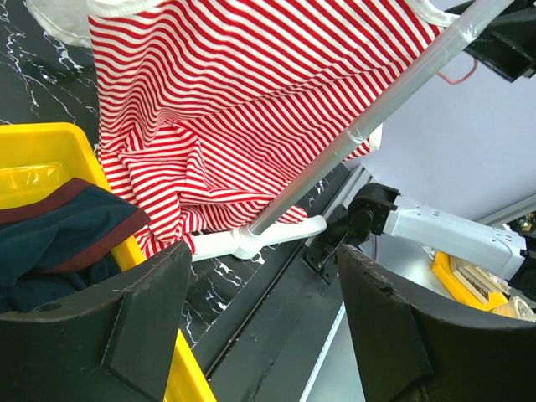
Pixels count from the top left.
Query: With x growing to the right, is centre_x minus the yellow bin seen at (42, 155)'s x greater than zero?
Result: yes
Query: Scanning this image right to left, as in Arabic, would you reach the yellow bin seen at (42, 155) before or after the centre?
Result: after
